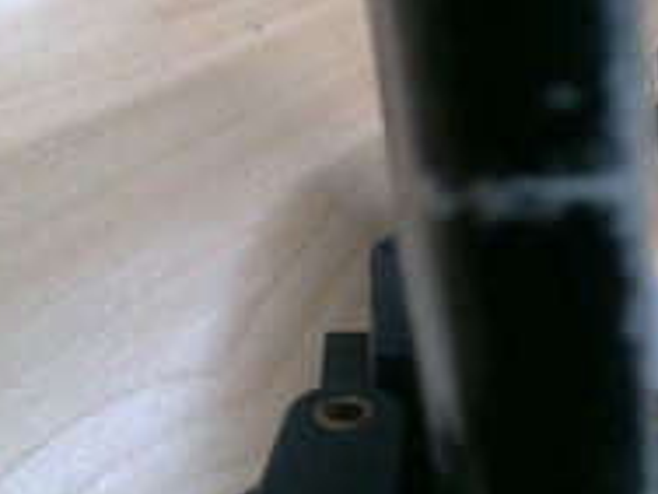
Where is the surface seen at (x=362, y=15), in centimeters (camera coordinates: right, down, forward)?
(1.3, -8.9, 29.2)

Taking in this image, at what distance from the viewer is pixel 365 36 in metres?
0.286

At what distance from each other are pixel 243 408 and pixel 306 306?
3.6 cm

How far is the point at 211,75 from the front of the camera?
25.1cm

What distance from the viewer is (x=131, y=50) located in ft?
0.810

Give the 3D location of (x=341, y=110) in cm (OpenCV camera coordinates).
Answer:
(0.5, -4.7, 26.1)

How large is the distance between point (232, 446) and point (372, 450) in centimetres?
12.3

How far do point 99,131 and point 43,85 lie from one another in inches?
0.88

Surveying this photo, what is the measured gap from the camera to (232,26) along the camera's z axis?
0.875 ft

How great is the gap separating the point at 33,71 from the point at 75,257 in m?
0.066

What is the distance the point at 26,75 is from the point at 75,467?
0.119 m

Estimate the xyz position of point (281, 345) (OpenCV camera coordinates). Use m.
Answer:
(-0.012, 0.026, 0.206)

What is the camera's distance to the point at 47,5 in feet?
0.811

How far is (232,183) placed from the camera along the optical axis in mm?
230

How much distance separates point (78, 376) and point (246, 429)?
0.042m

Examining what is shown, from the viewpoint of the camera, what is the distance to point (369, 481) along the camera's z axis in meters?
0.065

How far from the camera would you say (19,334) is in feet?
0.612

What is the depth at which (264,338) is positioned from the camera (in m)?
0.205
